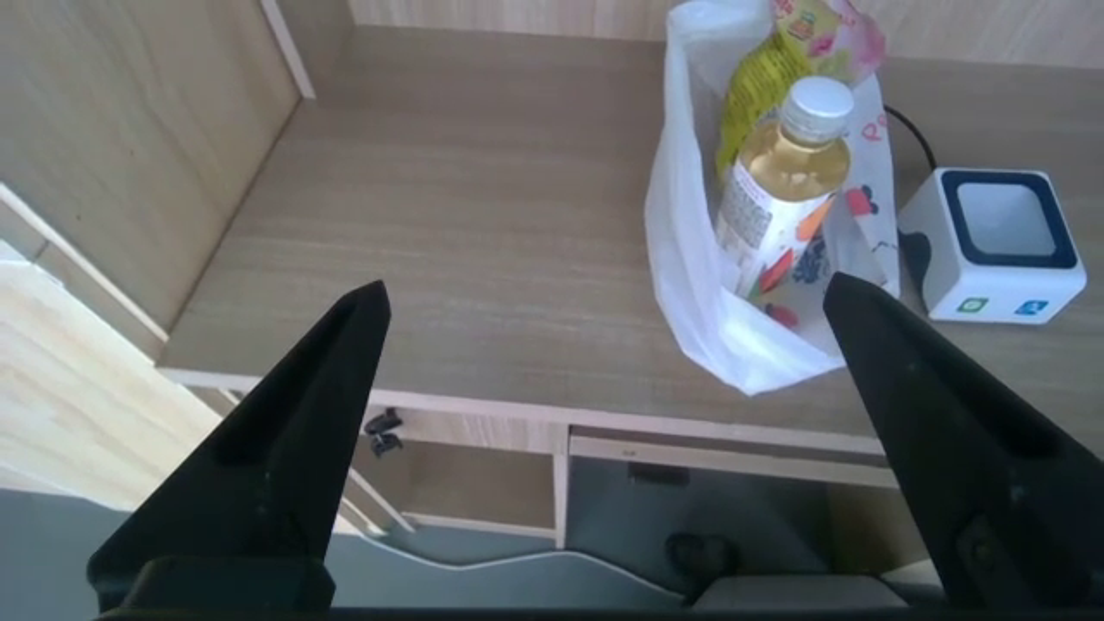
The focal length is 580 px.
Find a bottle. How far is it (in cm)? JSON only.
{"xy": [787, 173], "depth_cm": 36.2}
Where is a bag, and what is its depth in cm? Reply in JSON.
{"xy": [765, 352], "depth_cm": 35.9}
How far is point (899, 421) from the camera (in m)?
0.103
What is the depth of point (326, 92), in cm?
61.8
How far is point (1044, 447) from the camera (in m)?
0.081
